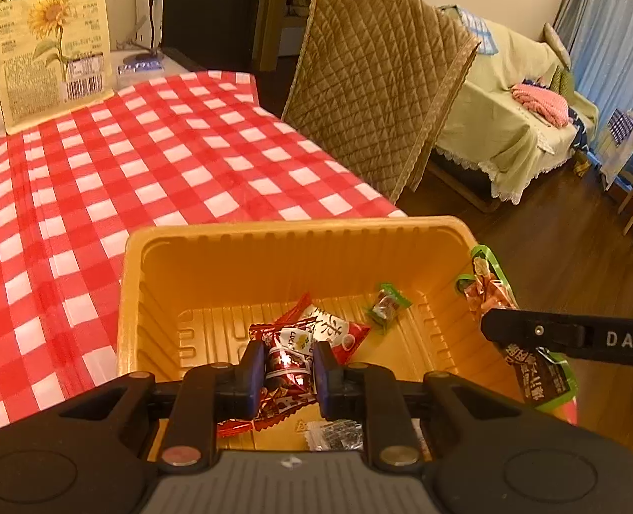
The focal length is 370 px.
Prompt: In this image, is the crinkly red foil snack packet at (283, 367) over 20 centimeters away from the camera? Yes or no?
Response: No

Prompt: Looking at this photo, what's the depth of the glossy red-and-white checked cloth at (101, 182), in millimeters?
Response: 355 millimeters or so.

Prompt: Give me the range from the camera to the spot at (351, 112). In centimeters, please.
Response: That's 86.6 centimeters.

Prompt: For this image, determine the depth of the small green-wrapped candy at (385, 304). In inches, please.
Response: Roughly 11.9 inches.

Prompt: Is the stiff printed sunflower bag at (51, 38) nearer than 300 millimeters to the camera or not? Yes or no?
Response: No

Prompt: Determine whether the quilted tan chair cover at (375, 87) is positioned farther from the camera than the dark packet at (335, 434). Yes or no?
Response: Yes

